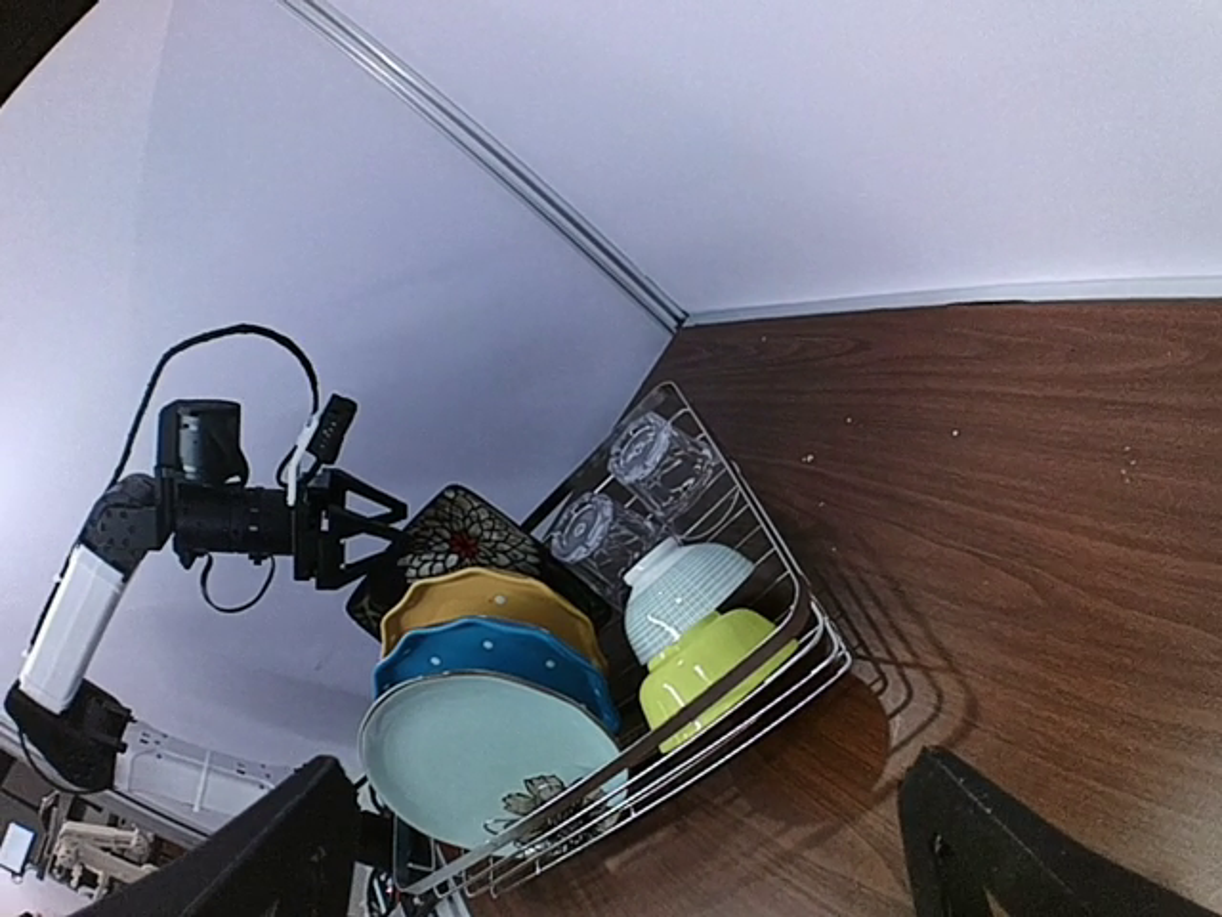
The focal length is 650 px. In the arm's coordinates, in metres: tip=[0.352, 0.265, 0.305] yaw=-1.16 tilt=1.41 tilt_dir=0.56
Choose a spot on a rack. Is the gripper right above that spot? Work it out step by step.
Rack: at (812, 646)
Spot straight below the gripper: (1041, 910)
Offset right in the image: about -0.055 m
Offset up in the image: about 0.168 m
Image right, in the arm's axes = (cos(yaw), sin(yaw)) = (cos(-1.16), sin(-1.16)) = (0.399, -0.917)
Image up, in the arm's axes = (-sin(yaw), cos(yaw)) = (0.917, 0.399)
Move = offset right * image right + offset up * image up = -0.055 * (0.399, -0.917) + 0.168 * (0.917, 0.399) = (0.132, 0.117) m
Target = tip + move = (0.352, 0.265) + (0.132, 0.117) = (0.484, 0.382) m
Distance to move = sqrt(0.132^2 + 0.117^2) = 0.176 m
Lined up (within 0.02 m)? 0.176 >= 0.02, so no
